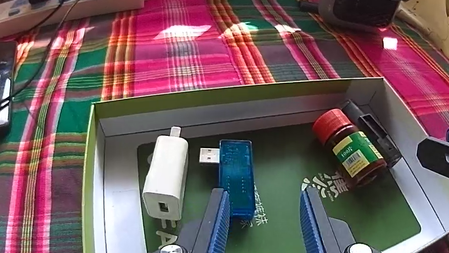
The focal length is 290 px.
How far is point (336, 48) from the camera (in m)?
0.340
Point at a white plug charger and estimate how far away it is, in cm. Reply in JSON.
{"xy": [162, 187], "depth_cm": 14.3}
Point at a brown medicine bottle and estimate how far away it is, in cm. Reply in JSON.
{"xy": [360, 162], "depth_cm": 18.5}
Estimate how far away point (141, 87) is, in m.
0.240
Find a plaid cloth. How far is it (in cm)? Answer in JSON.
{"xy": [27, 193], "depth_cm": 15.1}
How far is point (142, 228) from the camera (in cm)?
15.6
